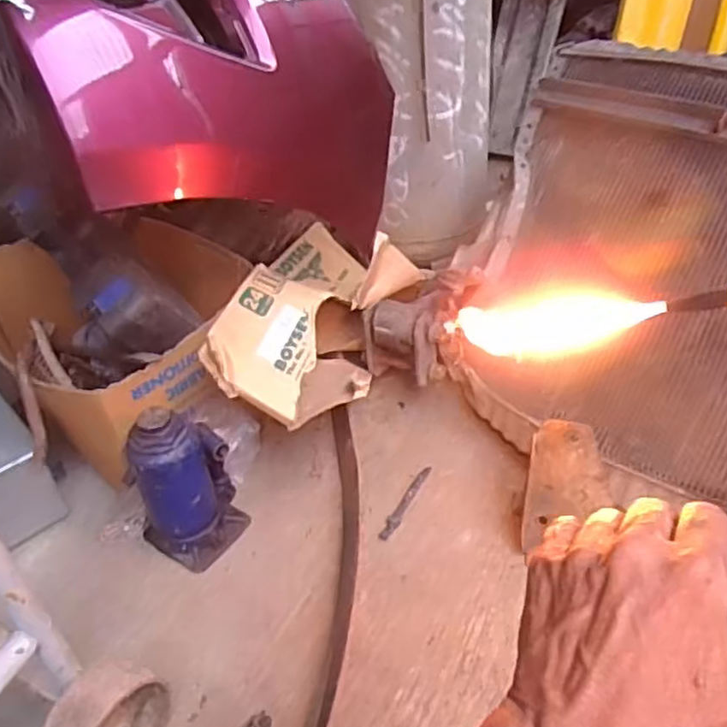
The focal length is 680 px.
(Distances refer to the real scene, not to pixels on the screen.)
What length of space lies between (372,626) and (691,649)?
0.64 m

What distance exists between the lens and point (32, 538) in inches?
39.15

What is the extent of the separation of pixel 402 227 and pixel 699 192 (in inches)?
21.27

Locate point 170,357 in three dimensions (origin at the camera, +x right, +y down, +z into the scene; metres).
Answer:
(-0.274, -0.009, 0.964)

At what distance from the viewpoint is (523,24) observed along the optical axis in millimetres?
1964

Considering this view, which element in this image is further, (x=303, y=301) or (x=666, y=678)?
(x=303, y=301)

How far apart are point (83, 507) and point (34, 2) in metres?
0.70

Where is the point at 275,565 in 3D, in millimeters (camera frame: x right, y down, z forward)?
(-121, 279, 941)

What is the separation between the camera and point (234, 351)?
90.1 cm

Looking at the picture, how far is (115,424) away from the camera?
940mm

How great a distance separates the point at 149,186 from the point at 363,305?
0.37 meters

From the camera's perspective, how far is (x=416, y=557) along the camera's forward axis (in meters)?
0.94

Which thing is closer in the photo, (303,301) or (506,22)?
(303,301)

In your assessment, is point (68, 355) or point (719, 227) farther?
point (68, 355)

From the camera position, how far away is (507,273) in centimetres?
102.5

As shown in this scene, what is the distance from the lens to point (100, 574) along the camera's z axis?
3.104 ft

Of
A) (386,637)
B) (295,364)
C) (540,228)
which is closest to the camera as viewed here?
(386,637)

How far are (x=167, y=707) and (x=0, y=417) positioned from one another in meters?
0.69

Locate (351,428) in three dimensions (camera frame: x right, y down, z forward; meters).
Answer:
(-0.018, 0.099, 1.045)

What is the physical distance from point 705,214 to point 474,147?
1.540 ft

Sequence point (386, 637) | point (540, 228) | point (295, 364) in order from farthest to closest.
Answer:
point (540, 228)
point (295, 364)
point (386, 637)

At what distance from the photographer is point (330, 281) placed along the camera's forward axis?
1.19 m

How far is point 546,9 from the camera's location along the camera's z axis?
1.95 metres
